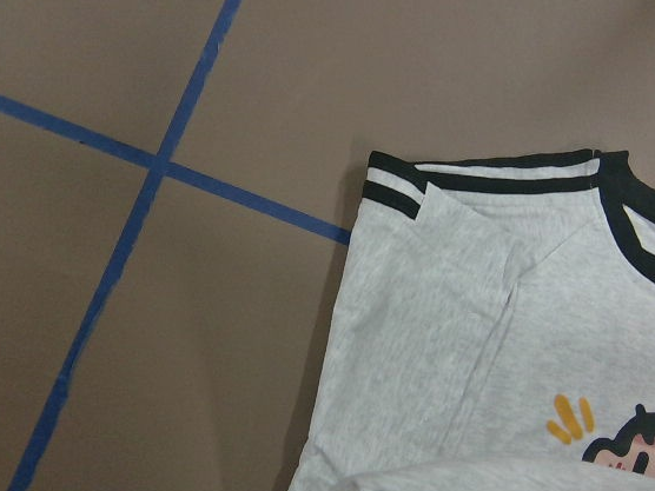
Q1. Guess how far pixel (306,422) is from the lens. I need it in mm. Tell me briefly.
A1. Maybe 336 millimeters.

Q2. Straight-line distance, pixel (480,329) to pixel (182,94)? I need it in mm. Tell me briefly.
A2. About 251 millimeters apart.

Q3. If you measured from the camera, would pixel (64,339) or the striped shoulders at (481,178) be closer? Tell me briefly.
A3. Looks like pixel (64,339).

